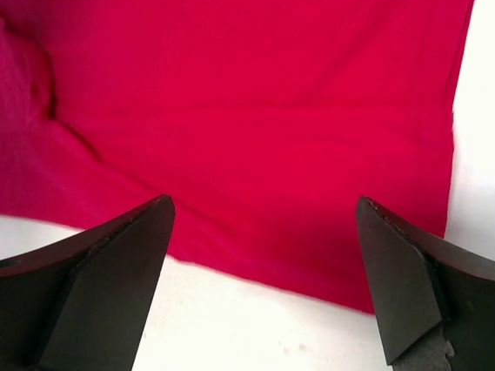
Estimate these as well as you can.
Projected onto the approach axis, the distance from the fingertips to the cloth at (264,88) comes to 0.14 m.
